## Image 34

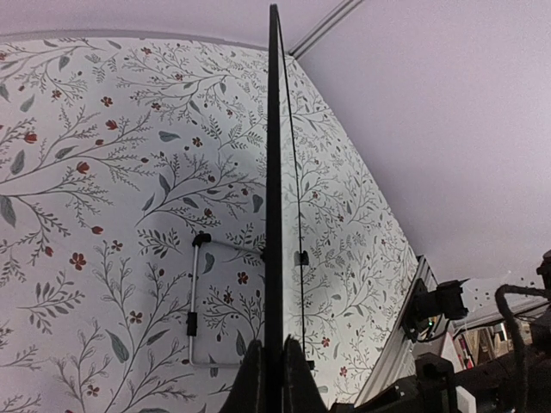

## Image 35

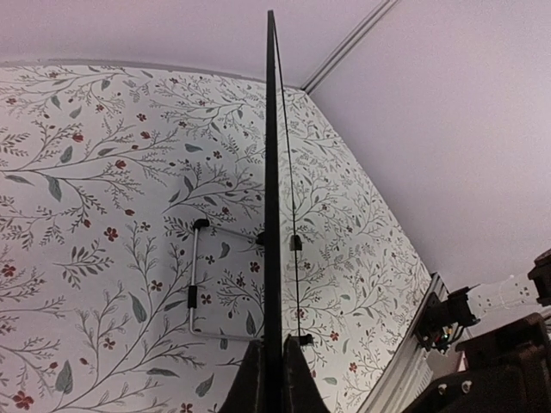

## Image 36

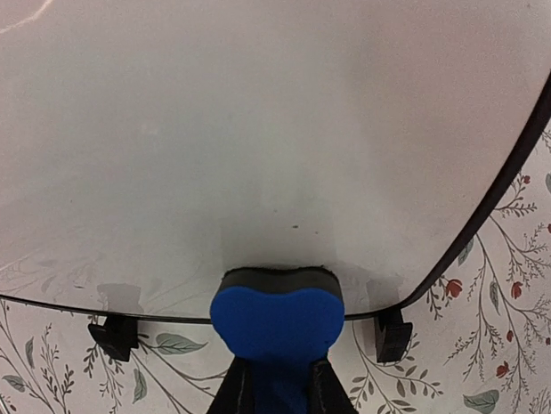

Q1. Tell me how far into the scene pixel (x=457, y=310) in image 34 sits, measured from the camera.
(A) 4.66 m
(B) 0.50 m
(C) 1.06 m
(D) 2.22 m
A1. B

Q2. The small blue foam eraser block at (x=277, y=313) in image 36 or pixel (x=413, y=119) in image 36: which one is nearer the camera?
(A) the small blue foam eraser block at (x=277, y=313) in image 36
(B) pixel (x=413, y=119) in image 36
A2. B

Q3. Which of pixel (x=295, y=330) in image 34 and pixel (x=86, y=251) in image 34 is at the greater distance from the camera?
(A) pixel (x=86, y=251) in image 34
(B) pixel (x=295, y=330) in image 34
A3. B

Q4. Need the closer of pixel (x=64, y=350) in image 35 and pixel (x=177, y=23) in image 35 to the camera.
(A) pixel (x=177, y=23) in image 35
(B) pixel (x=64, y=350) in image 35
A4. B

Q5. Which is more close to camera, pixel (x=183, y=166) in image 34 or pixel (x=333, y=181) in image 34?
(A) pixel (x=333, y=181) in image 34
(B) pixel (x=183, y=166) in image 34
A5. B

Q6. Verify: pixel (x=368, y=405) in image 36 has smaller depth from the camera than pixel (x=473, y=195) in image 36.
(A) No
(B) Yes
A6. A

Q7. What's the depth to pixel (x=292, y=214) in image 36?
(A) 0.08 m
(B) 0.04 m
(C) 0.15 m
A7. A

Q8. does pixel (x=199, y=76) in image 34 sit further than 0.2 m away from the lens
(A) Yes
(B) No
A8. A

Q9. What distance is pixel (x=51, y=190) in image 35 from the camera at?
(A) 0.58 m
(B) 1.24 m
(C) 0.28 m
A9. C

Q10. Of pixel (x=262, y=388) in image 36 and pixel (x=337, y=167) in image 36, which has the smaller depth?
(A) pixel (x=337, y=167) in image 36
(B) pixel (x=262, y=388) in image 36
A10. A

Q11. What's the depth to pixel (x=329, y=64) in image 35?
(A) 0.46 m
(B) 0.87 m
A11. B

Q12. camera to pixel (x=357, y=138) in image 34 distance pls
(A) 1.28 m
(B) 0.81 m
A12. B

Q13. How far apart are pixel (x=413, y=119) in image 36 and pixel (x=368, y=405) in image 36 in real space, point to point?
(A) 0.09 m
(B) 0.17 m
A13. B

